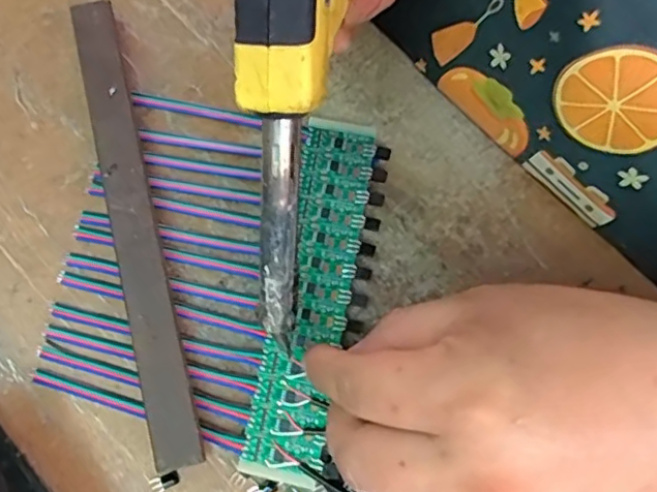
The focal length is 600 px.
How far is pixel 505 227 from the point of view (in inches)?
11.90

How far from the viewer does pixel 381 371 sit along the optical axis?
20.1 cm

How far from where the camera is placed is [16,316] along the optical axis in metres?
0.252

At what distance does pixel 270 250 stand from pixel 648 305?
124mm

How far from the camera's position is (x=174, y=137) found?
0.284 m

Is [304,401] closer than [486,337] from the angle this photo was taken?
No

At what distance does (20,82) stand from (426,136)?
0.668ft

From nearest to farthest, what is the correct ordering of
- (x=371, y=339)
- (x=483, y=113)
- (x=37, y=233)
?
1. (x=371, y=339)
2. (x=37, y=233)
3. (x=483, y=113)

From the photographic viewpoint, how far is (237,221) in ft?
0.918

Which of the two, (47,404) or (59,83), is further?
(59,83)

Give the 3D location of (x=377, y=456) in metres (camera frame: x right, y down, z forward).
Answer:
(0.015, 0.069, 0.205)

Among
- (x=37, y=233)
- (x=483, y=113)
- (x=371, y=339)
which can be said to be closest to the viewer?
(x=371, y=339)

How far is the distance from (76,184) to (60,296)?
0.053 meters

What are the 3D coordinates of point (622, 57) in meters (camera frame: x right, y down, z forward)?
(0.106, -0.070, 0.240)

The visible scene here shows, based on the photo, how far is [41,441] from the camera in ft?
0.804

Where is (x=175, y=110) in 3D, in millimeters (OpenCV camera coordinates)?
(-75, -67, 288)

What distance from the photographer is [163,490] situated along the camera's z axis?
0.813ft

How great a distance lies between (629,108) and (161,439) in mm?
223

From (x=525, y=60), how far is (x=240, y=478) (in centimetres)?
21.1

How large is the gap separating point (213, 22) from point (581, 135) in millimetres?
179

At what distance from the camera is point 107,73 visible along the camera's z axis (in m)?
0.268

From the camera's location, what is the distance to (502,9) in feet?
0.850
